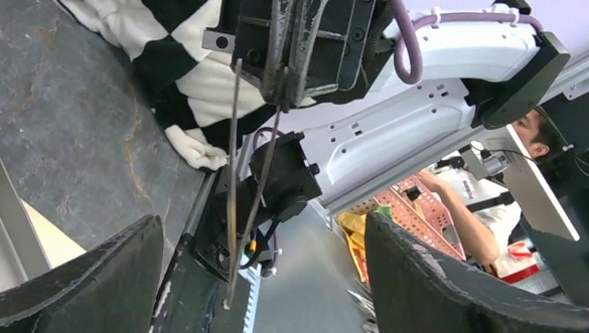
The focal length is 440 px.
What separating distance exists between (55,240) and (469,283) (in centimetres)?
34.7

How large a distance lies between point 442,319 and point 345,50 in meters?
0.152

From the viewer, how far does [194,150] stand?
582mm

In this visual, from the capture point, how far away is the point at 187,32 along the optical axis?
52.9 centimetres

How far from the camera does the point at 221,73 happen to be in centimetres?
54.9

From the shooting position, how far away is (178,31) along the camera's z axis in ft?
1.737

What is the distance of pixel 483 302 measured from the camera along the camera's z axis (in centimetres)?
7.4

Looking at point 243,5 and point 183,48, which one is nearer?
point 243,5

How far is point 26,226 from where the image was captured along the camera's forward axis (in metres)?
0.306

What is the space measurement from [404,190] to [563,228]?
14.46 inches

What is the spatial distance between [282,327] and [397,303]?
0.493 metres

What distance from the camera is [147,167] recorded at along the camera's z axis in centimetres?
50.6

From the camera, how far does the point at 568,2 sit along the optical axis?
0.685 meters

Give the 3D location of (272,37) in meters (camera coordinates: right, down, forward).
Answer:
(-0.008, -0.043, 0.145)

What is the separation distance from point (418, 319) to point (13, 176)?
367mm

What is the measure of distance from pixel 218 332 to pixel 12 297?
1.340 feet

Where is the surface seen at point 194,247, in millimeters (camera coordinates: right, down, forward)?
(-114, 93, 490)

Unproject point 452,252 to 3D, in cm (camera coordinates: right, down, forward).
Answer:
(36.5, 19.9, 103.2)

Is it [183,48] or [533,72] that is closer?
[533,72]

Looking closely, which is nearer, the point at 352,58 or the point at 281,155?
the point at 352,58

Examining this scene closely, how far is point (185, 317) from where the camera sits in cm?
42.8

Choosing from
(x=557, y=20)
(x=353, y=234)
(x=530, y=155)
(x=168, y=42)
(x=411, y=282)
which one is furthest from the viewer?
(x=530, y=155)

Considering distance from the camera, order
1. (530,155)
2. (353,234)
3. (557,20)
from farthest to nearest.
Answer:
(530,155) > (353,234) > (557,20)
